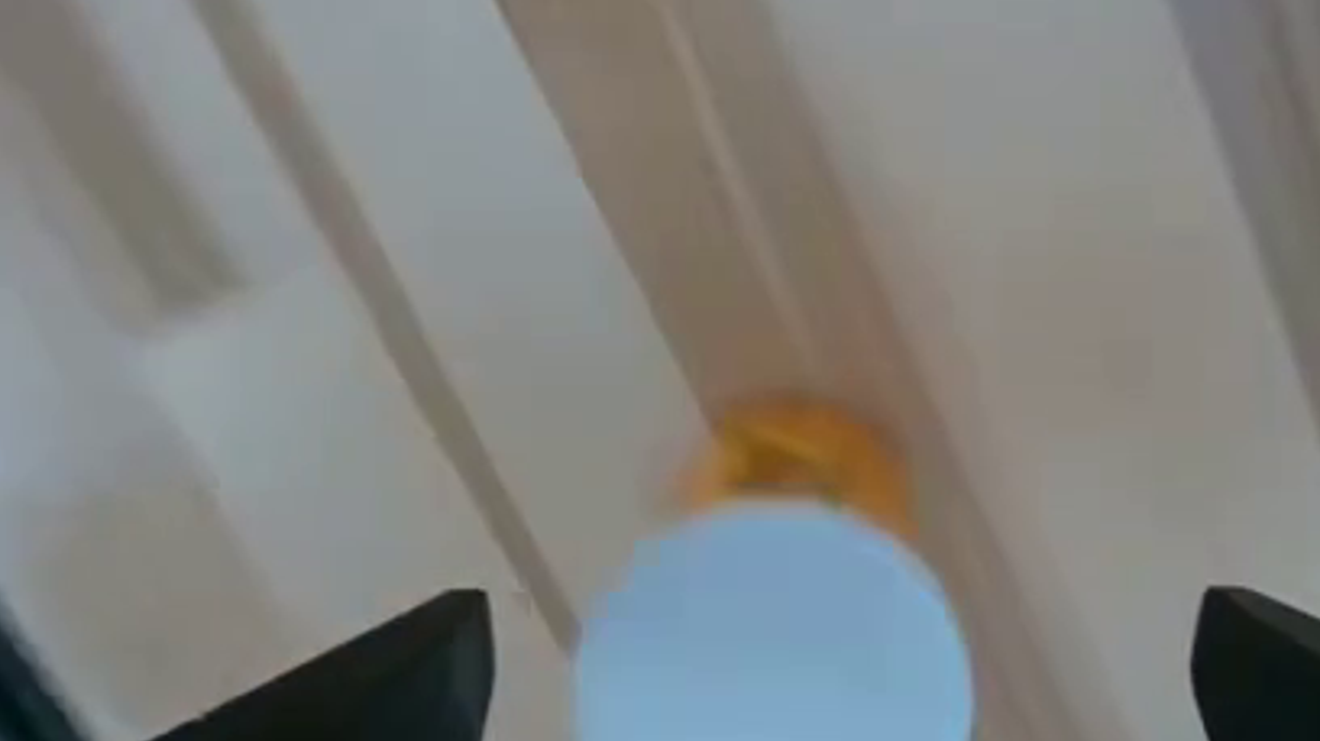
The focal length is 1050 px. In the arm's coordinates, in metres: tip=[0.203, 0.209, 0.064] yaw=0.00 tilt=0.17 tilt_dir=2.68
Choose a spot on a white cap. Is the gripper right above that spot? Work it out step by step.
White cap: pixel (778, 684)
Where the gripper would land: (861, 605)
Offset right in the picture ≈ -0.010 m
Offset up in the picture ≈ -0.011 m
Picture right, in the arm's axes = (cos(yaw), sin(yaw)) = (cos(0.00), sin(0.00)) = (1.000, 0.000)
Picture up, in the arm's axes = (-sin(yaw), cos(yaw)) = (0.000, 1.000)
Move = offset right × picture right + offset up × picture up = -0.010 × (1.000, 0.000) + (-0.011) × (0.000, 1.000) = (-0.010, -0.011) m
Goal = tip + move = (0.203, 0.209) + (-0.010, -0.011) = (0.193, 0.198) m
Length of the move = √((-0.010)² + (-0.011)²) = 0.015 m
Lined up (within 0.02 m)? 0.015 < 0.02, so yes
